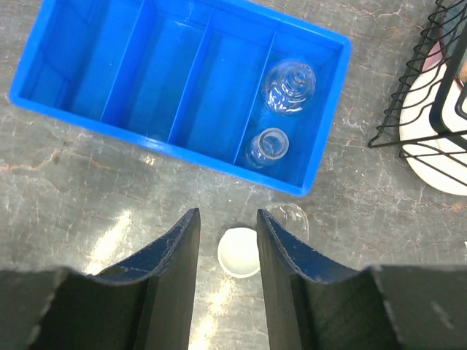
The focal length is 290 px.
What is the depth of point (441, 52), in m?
0.375
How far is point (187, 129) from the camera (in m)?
0.397
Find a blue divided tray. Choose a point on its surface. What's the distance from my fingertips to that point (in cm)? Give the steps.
Where the fingertips would meet: at (228, 215), depth: about 14.9 cm
Blue divided tray: at (161, 76), depth: about 39.7 cm
Forward = object depth - fingertip depth = 39.7 - 14.9 = 24.8 cm
Right of the fingertips: about -9.6 cm
Down from the fingertips: about -16.0 cm
Total distance = sqrt(forward^2 + right^2 + down^2) = sqrt(24.8^2 + (-9.6)^2 + (-16.0)^2) = 31.0 cm
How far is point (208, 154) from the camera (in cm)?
39.8
